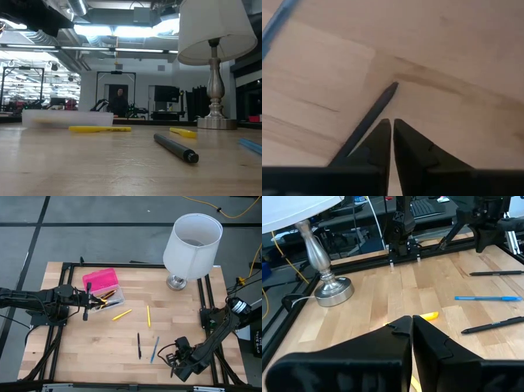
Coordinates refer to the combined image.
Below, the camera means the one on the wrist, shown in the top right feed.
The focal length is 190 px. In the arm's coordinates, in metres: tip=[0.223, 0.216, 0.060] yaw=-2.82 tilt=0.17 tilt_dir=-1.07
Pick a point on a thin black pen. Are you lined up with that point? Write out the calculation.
Thin black pen: at (373, 111)
Spot straight below the gripper: (387, 99)
Error right in the image ≈ -0.012 m
Error up in the image ≈ -0.011 m
Image right, in the arm's axes = (cos(yaw), sin(yaw)) = (cos(-2.82), sin(-2.82)) = (-0.949, -0.316)
Image up, in the arm's axes = (-sin(yaw), cos(yaw)) = (0.316, -0.949)
Move = error right · image right + error up · image up = -0.012 · (-0.949, -0.316) + (-0.011) · (0.316, -0.949) = (0.008, 0.014) m
Goal = tip + move = (0.223, 0.216) + (0.008, 0.014) = (0.231, 0.230) m
Length of the move = √(0.008² + 0.014²) = 0.016 m
Lined up (within 0.02 m)? 0.016 < 0.02, so yes
